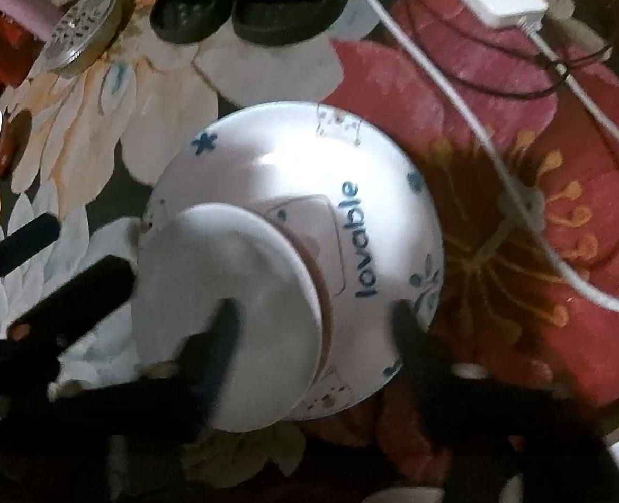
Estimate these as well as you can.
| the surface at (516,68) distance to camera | 8.4 inches |
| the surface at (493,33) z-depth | 8.6 inches |
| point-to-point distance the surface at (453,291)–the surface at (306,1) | 11.1 inches |
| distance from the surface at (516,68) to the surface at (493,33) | 1.7 inches |
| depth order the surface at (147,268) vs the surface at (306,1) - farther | the surface at (306,1) |
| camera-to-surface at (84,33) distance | 9.9 inches |
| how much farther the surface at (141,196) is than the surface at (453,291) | 1.8 inches |
